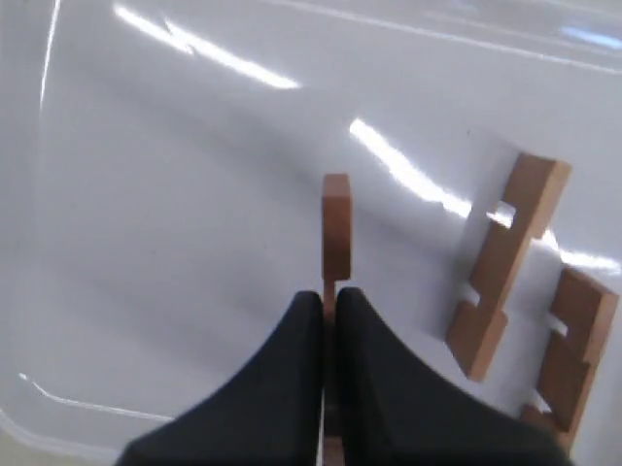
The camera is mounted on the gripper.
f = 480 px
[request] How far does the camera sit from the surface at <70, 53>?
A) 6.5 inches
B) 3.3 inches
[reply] A)
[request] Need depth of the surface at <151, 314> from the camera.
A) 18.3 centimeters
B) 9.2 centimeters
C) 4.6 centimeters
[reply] A)
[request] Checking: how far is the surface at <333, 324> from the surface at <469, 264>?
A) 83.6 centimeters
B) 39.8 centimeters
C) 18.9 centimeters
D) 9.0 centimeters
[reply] D)
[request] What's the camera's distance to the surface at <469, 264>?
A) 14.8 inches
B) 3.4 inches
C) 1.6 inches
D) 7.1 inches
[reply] D)
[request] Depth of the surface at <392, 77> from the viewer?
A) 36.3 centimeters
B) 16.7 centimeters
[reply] B)
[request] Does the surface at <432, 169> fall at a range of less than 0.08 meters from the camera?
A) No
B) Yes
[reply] A)
